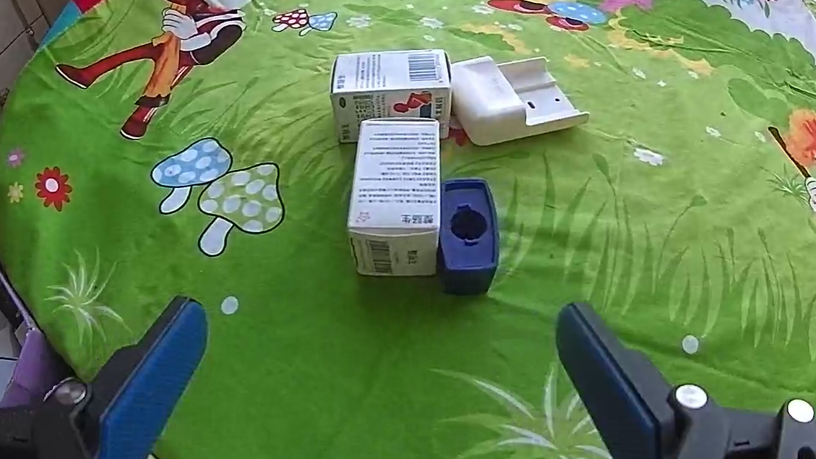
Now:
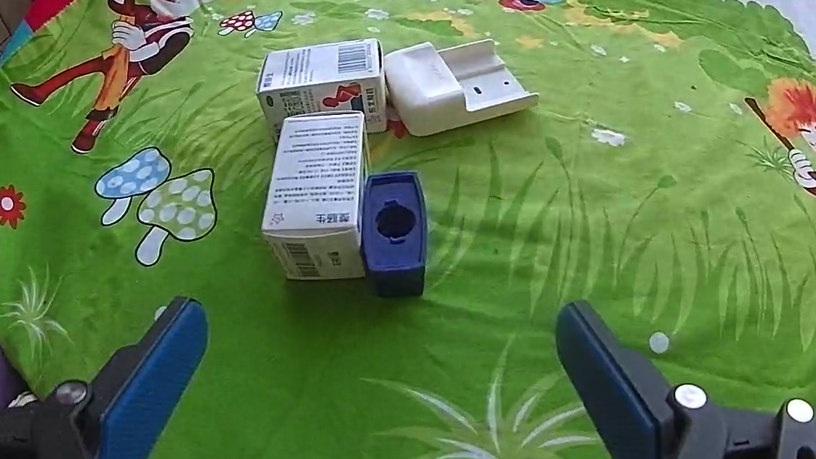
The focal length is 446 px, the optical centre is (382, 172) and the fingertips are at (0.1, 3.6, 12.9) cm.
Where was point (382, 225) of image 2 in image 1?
[456, 227]
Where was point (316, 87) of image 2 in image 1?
[389, 92]
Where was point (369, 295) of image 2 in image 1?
[439, 292]
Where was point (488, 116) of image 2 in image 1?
[542, 130]
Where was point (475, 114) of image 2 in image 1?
[532, 128]
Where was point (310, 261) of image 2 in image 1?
[388, 258]
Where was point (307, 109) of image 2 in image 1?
[378, 113]
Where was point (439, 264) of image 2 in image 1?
[501, 266]
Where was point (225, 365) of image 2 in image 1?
[296, 355]
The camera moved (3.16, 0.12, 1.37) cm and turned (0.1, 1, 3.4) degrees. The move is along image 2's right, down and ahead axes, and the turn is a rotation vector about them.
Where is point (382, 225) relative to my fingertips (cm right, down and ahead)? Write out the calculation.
Match in image 1: (456, 227)
Lens distortion: small
Corrected for the turn = (456, 227) rotated by (-0.1, -1, -3.4) degrees = (451, 223)
Parallax in x = 451 − 382 = 69 px
Pixels from centre = 451 − 382 = 69 px
Depth = (focal length × move right − pixels from centre × move ahead) / parallax = (446 × 3.16 − 69 × 1.37) / 69 = (1409.36 − 94.53) / 69 = 1314.83 / 69 = 19.1 cm
Right of the camera = (x − centre x) × depth / focal length = (382 − 382) × 19.1 / 446 = 0.0 cm
Down from the camera = (y − centre y) × depth / focal length = (225 − 172) × 19.1 / 446 = 2.3 cm
Offset = (right, down, depth) − fingertips = (0.0, 2.3, 19.1) − (0.1, 3.6, 12.9) = (-0.1, -1.3, 6.2) cm
Between the fingers? no
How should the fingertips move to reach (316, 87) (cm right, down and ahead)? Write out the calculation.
Match in image 1: (389, 92)
Lens distortion: small
Corrected for the turn = (389, 92) rotated by (-0.1, -1, -3.4) degrees = (376, 93)
Parallax in x = 376 − 316 = 60 px
Pixels from centre = 376 − 382 = -6 px
Depth = (focal length × move right − pixels from centre × move ahead) / parallax = (446 × 3.16 − (-6) × 1.37) / 60 = (1409.36 − (-8.22)) / 60 = 1417.58 / 60 = 23.6 cm
Right of the camera = (x − centre x) × depth / focal length = (316 − 382) × 23.6 / 446 = -3.5 cm
Down from the camera = (y − centre y) × depth / focal length = (87 − 172) × 23.6 / 446 = -4.5 cm
Offset = (right, down, depth) − fingertips = (-3.5, -4.5, 23.6) − (0.1, 3.6, 12.9) = (-3.6, -8.1, 10.7) cm
Between the fingers? no
